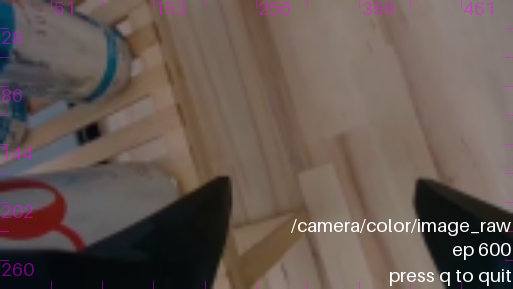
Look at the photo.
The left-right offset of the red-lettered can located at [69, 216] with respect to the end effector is 10 cm left.
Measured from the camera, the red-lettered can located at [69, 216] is 12 cm away.
